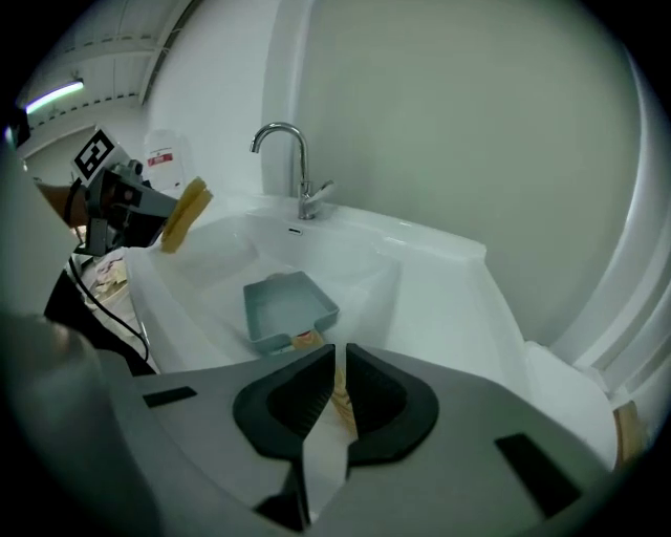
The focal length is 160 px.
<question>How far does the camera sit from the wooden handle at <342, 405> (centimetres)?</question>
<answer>12.1 cm.</answer>
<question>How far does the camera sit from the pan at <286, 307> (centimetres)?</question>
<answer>34.6 cm.</answer>
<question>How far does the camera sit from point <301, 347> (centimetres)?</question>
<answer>19.6 cm.</answer>
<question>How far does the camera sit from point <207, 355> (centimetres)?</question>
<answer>21.9 cm.</answer>
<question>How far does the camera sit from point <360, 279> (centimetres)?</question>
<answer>40.7 cm.</answer>
